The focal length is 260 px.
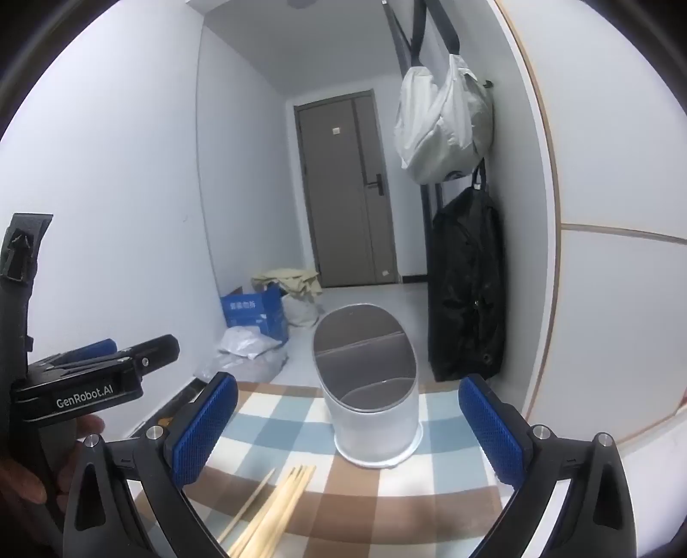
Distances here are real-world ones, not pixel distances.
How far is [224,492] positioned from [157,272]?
1.09m

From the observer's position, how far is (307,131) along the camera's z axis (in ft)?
7.70

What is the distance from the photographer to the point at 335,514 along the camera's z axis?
0.21 metres

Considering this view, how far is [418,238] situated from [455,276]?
211.1cm

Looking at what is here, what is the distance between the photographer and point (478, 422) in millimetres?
84

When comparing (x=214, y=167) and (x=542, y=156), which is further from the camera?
(x=214, y=167)

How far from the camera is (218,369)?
45.30 inches

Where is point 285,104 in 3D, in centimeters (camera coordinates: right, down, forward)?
(-68.5, -207.4, 222.8)

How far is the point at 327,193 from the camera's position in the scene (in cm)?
252.9

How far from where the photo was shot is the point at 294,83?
2163 mm

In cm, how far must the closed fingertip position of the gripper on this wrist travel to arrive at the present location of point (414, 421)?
20.0

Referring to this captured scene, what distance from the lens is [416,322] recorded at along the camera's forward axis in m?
1.69

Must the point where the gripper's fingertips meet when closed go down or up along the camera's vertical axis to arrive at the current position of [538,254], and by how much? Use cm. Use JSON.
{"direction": "up", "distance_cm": 10.4}

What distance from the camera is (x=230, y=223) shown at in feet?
5.03

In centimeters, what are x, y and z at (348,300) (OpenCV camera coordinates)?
(-0.5, 2.0, 229.6)

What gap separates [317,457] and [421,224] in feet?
7.97

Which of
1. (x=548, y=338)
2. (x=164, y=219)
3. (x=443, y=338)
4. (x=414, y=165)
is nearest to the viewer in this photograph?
(x=548, y=338)

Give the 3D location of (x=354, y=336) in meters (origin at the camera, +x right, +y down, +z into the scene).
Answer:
(0.006, 0.047, 0.322)

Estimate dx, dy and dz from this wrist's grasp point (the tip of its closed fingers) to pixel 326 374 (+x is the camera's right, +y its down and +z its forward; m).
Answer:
(-0.026, 0.046, 0.146)

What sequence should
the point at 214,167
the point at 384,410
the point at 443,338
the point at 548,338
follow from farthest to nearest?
the point at 214,167
the point at 443,338
the point at 548,338
the point at 384,410

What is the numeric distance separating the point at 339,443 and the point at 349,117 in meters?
2.76

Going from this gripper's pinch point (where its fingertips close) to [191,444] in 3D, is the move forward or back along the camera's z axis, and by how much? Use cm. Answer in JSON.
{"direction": "back", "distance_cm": 6.4}

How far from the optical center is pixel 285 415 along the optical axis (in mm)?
396

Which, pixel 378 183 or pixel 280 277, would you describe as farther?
pixel 378 183

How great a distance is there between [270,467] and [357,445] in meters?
0.13

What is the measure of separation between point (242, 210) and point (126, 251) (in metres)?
0.98

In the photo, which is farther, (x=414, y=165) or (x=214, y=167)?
(x=214, y=167)
